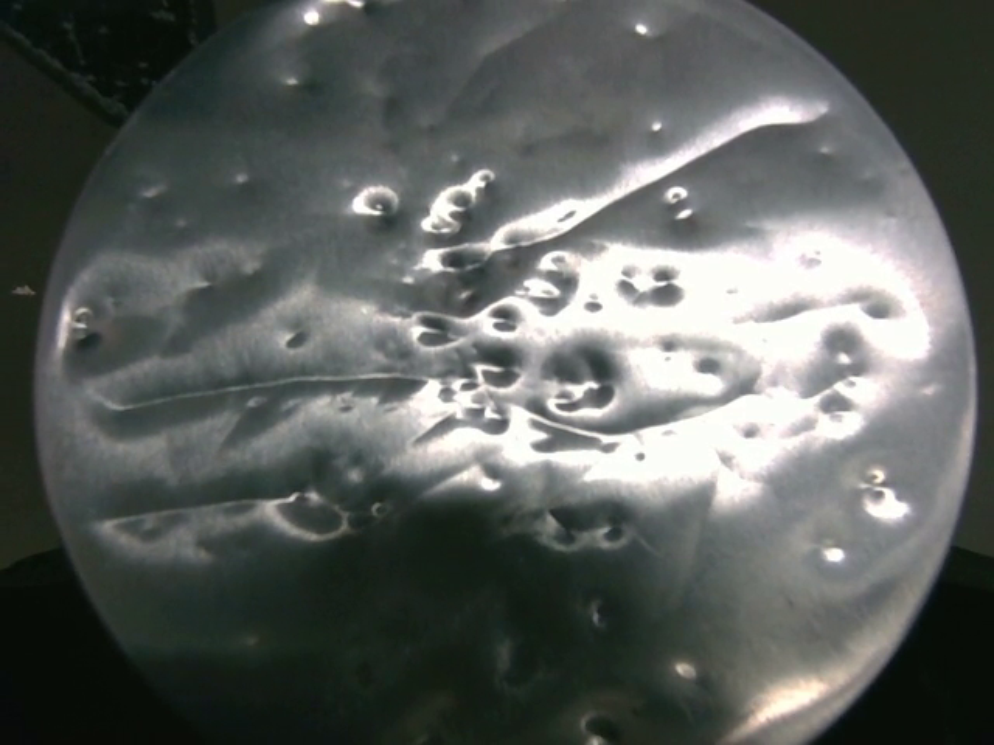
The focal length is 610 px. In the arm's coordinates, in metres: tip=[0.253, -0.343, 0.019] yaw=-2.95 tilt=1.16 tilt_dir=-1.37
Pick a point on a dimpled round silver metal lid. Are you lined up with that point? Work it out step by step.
Dimpled round silver metal lid: pixel (322, 345)
Spot straight below the gripper: (508, 451)
Error right in the picture ~ -0.014 m
Error up in the picture ~ -0.004 m
Picture right, in the arm's axes = (cos(yaw), sin(yaw)) = (cos(-2.95), sin(-2.95)) = (-0.982, -0.190)
Picture up, in the arm's axes = (-sin(yaw), cos(yaw)) = (0.190, -0.982)
Move = error right * picture right + error up * picture up = -0.014 * (-0.982, -0.190) + (-0.004) * (0.190, -0.982) = (0.013, 0.007) m
New position = tip + move = (0.253, -0.343) + (0.013, 0.007) = (0.266, -0.336) m
Length of the move = sqrt(0.013**2 + 0.007**2) = 0.015 m
Lined up (within 0.02 m)? 0.015 < 0.02, so yes
